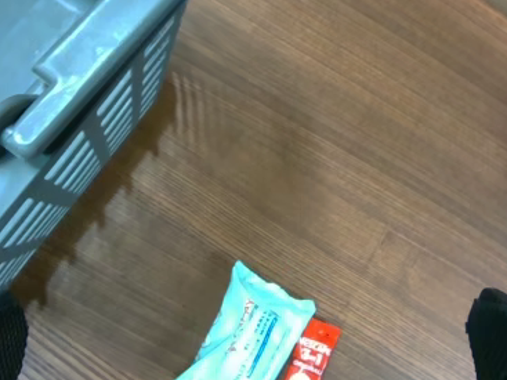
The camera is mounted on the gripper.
### Robot self-check: advance 100 mm in gripper direction; still short of the light blue wipes pack at [263, 319]?
Yes.

### Say the depth of the small red-and-white pack at [318, 342]. Give it in mm. No need to be exact. Number only.
379

### Camera view: the small red-and-white pack at [318, 342] left or right of the gripper?
right

